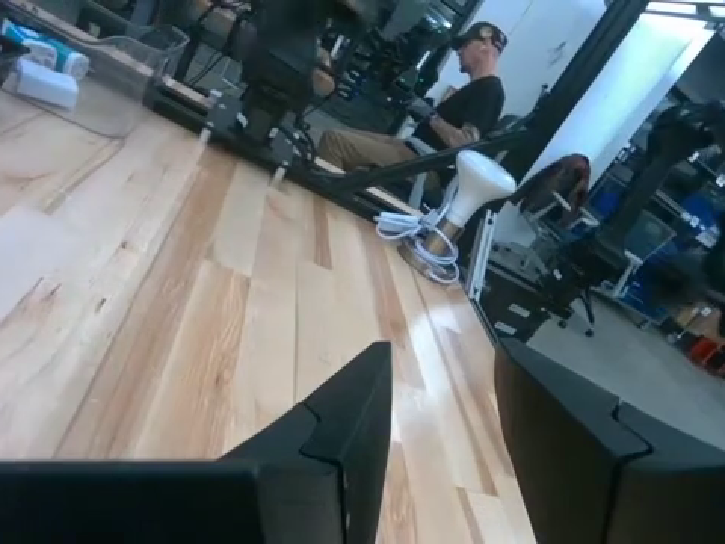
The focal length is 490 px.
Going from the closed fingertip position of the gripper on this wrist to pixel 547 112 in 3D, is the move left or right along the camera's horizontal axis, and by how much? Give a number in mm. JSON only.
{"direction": "right", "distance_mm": 254}

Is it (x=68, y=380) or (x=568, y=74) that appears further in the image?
(x=568, y=74)

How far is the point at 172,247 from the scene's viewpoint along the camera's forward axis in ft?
1.41

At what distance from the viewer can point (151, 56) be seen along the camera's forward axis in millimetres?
550

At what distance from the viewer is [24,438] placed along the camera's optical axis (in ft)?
0.79

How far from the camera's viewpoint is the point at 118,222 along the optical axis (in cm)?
41.8

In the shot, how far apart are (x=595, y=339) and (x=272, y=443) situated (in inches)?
174.16

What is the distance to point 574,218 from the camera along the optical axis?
4366 mm

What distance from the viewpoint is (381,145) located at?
7.833 feet

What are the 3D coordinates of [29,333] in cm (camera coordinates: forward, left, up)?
(29.0, 18.6, -3.5)

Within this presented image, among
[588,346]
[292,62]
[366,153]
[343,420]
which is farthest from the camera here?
[588,346]

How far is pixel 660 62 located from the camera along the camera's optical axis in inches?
165.08

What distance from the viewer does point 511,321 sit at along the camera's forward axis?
0.88 metres

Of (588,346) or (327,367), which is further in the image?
(588,346)

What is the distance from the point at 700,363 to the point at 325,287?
233.26 inches

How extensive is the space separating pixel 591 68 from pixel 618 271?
351 millimetres

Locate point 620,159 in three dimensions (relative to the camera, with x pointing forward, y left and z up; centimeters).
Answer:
(459.9, -253.3, 110.8)

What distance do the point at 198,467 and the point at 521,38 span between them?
488.9 cm

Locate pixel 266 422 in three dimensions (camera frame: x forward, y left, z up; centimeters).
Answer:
(32.4, 6.2, -9.8)

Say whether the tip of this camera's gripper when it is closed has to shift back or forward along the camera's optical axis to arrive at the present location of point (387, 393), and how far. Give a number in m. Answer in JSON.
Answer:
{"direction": "back", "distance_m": 0.020}

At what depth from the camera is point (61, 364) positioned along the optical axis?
28.4 centimetres

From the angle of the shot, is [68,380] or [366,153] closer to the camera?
[68,380]

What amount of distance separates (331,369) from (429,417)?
0.10 meters

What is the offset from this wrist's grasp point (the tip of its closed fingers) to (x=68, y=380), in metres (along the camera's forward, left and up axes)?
(0.170, 0.178, -0.039)

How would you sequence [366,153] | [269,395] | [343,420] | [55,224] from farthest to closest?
[366,153]
[55,224]
[269,395]
[343,420]

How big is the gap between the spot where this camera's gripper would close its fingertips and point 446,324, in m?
0.50

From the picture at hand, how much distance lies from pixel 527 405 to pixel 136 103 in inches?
23.78
